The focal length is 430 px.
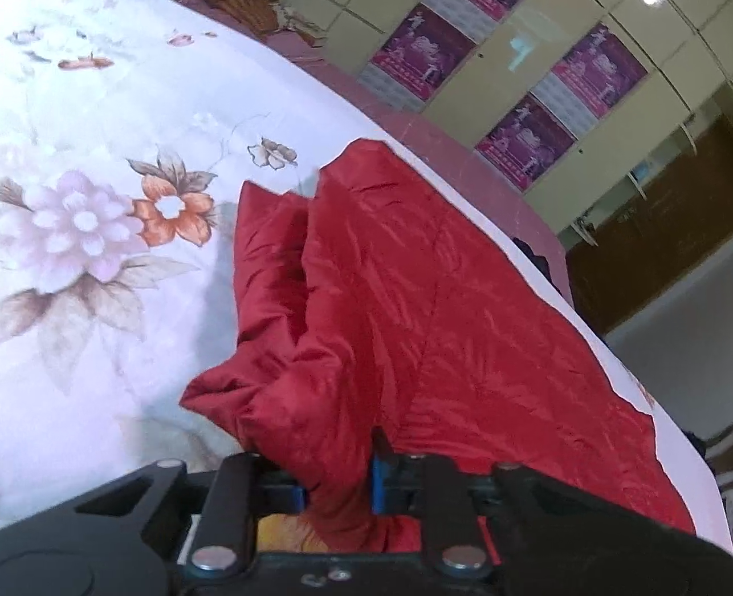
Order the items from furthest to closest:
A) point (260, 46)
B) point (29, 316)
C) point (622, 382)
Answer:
point (622, 382), point (260, 46), point (29, 316)

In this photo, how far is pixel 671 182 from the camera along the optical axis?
2.27 meters

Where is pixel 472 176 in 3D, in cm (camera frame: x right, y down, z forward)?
(42.1, -48.6, 161.0)

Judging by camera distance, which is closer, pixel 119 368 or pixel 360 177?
pixel 119 368

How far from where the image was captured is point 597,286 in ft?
9.39

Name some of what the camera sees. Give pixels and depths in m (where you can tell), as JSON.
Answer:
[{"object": "brown door", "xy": [670, 223], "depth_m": 2.424}, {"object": "floral bedsheet", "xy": [37, 234], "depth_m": 0.155}, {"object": "red quilted garment", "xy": [408, 303]}]

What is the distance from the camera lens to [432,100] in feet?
6.88

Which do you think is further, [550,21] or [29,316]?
[550,21]

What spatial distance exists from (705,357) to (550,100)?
75.05 inches

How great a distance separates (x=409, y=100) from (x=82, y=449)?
2326 mm

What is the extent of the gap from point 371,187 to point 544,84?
213.5 cm

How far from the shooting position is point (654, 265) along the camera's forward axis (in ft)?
8.64

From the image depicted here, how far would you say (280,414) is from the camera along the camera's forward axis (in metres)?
0.11

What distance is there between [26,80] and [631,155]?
2556 millimetres

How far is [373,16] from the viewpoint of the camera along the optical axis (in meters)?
1.90

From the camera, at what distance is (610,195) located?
2.47 m

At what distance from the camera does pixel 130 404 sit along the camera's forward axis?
143mm

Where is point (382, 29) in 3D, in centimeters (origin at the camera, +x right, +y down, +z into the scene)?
(10.1, -142.9, 192.9)
